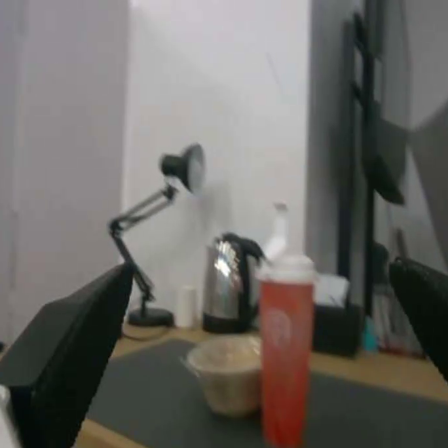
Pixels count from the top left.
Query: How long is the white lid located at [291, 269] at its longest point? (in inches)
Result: Roughly 2.8 in at its longest.
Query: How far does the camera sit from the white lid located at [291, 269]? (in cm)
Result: About 40.8 cm.
